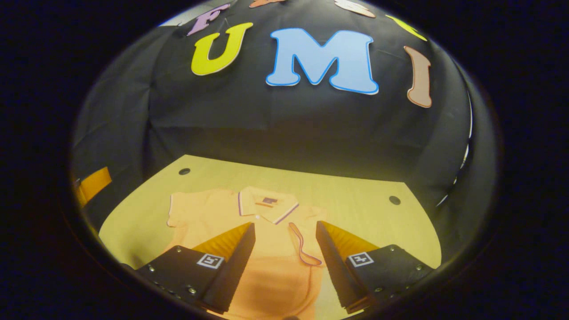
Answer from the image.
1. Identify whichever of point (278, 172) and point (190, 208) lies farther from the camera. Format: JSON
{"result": "point (278, 172)"}
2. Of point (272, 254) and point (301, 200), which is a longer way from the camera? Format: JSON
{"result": "point (301, 200)"}
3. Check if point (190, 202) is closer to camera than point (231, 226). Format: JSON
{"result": false}
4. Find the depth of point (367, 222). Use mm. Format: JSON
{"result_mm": 325}
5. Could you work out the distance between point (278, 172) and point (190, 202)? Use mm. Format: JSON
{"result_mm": 341}
